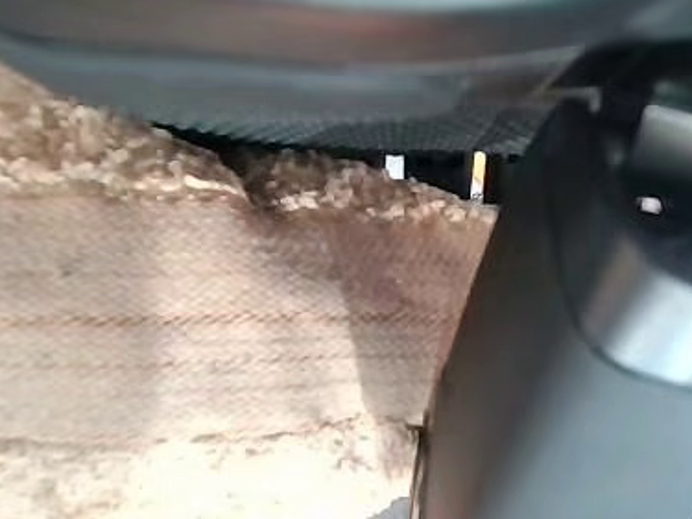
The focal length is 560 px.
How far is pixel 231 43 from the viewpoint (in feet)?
0.186

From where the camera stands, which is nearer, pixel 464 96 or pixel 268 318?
pixel 464 96

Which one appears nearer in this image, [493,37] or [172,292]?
[493,37]

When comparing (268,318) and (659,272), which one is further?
(268,318)

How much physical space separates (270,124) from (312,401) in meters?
0.042

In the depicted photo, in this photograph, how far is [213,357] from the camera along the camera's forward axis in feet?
0.271

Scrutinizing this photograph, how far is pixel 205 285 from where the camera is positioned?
0.083 meters

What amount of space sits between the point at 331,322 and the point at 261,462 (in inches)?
0.98

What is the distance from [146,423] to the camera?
82mm

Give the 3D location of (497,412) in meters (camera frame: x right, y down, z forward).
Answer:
(0.019, 0.019, 0.066)

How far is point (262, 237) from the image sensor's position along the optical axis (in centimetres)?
8.5

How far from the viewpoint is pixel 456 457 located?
0.075 m

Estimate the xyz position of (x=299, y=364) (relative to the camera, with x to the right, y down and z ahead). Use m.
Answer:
(-0.007, 0.017, 0.086)

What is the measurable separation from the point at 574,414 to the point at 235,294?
5.0 centimetres

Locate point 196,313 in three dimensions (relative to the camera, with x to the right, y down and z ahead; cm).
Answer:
(-2.2, 0.8, 8.2)

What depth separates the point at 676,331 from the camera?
4.8 cm

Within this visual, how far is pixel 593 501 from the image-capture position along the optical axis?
0.065m

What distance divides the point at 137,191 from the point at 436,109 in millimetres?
44

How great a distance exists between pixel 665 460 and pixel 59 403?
80mm

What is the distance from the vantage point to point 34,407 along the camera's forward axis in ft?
0.269

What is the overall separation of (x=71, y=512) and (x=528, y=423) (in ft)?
0.231
